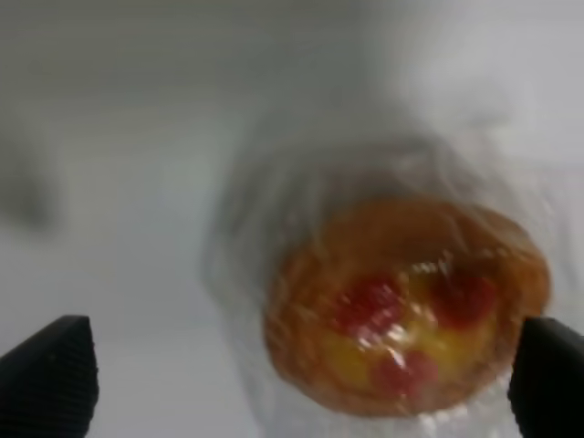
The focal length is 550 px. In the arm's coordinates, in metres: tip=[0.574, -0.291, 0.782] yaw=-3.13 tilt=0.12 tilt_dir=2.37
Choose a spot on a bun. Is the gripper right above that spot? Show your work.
Bun: pixel (407, 306)
Spot straight below the gripper: (303, 320)
Offset right in the image ≈ 0.024 m
Offset up in the image ≈ 0.005 m
Image right, in the arm's axes = (cos(yaw), sin(yaw)) = (cos(-3.13), sin(-3.13)) = (-1.000, -0.012)
Image up, in the arm's axes = (-sin(yaw), cos(yaw)) = (0.012, -1.000)
Move = offset right × image right + offset up × image up = 0.024 × (-1.000, -0.012) + 0.005 × (0.012, -1.000) = (-0.024, -0.005) m
Goal = tip + move = (0.574, -0.291) + (-0.024, -0.005) = (0.550, -0.296) m
Distance to move = √((-0.024)² + (-0.005)²) = 0.025 m
Lined up (within 0.02 m)? 0.025 ≥ 0.02, so no
